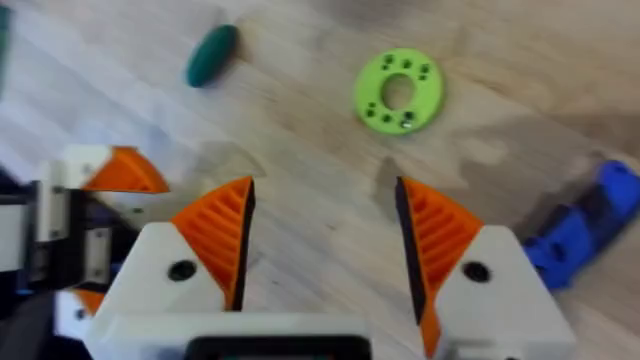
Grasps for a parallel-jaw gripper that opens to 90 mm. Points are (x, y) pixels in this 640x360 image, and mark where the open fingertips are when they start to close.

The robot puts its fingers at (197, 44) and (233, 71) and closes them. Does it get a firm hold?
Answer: Yes

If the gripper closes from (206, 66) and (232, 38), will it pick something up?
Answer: No

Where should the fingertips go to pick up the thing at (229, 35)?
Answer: [[186, 61], [236, 71]]

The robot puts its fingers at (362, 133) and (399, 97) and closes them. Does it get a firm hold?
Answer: Yes

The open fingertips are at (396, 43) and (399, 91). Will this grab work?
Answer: Yes

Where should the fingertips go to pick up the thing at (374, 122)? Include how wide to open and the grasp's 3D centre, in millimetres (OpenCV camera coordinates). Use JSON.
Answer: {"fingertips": [[400, 92], [433, 49]], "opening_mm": 53, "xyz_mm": [96, -107, 379]}

